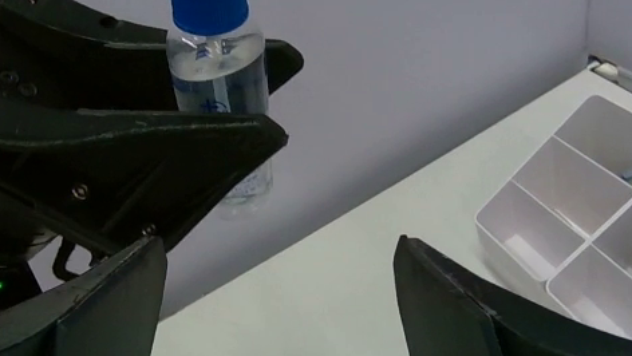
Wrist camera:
Q1. The blue-capped bottle at pixel [217, 46] is the target. Which way does the white six-compartment tray at pixel [609, 197] have to move in the image to reach it, right or left?
A1. left

Q2. Answer farther or closer: relative to the camera, which way must the white six-compartment tray at pixel [609, 197] move to reach the blue-capped bottle at pixel [217, 46]?
A2. closer

Q3. Looking at the picture, is the white six-compartment tray at pixel [609, 197] down or up from the blue-capped bottle at pixel [217, 46]? Just say which.
A3. down

